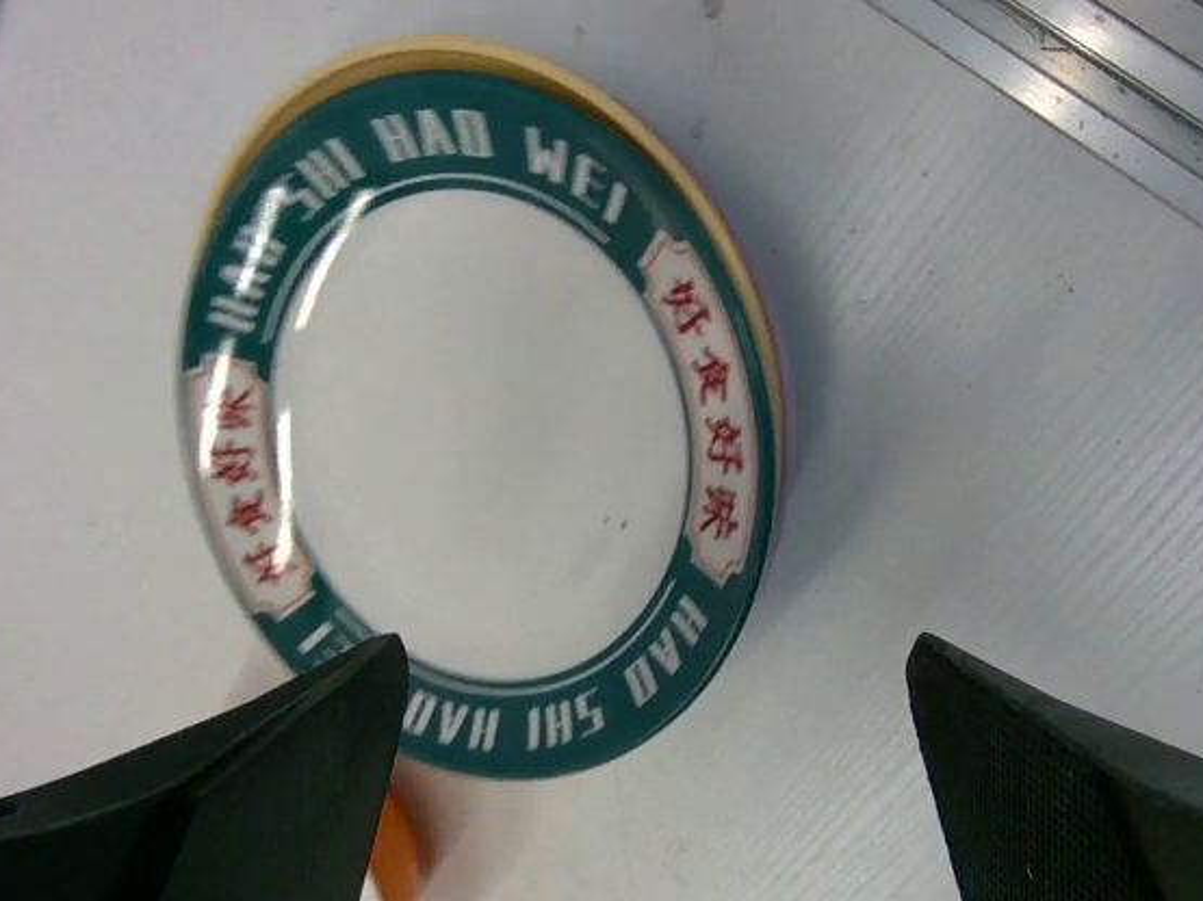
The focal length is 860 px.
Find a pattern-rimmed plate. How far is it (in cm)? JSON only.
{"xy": [480, 423], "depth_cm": 26.5}
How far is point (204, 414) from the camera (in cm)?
27.7
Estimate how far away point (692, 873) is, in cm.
30.8
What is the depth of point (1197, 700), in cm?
23.5
